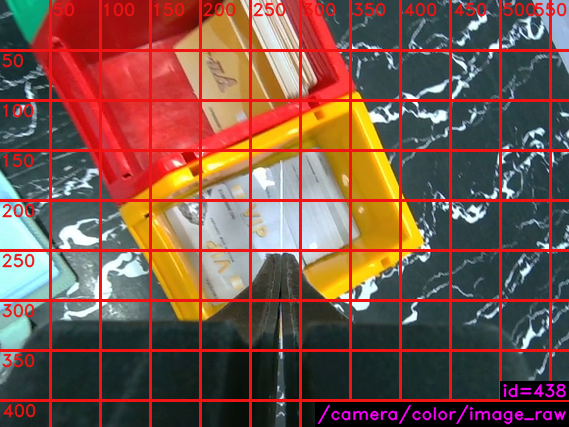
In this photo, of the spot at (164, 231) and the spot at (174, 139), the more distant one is the spot at (174, 139).
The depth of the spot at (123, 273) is 0.269 m.
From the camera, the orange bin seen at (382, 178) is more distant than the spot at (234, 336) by 0.207 m.
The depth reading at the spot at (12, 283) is 0.243 m.
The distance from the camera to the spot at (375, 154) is 0.242 m.
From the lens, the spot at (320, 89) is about 0.258 m away.
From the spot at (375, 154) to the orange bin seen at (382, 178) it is 0.017 m.
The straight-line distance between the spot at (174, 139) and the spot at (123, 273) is 0.113 m.
